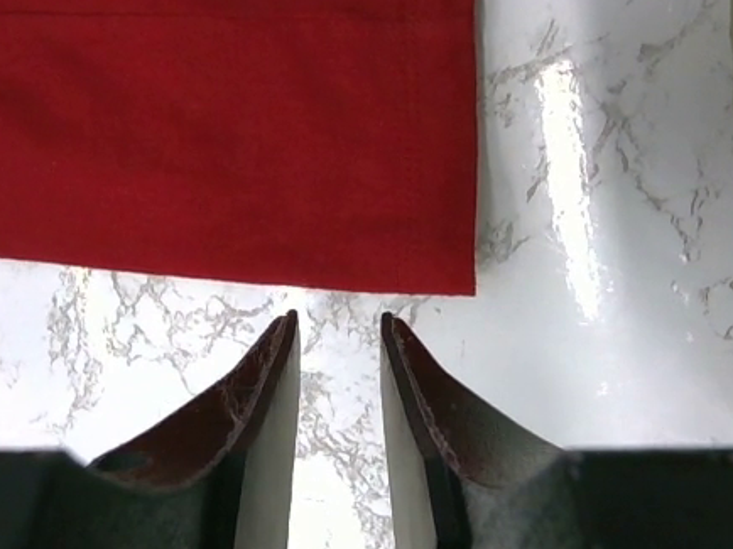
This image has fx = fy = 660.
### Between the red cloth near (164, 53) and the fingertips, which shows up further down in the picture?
In the picture, the fingertips appear further down.

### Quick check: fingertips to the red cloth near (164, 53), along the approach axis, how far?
The gripper's remaining advance to be level with the red cloth near (164, 53) is 10.3cm.

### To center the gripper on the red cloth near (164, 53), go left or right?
To grasp the red cloth near (164, 53), the jaws have to slide left.

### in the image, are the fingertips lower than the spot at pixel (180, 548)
No.

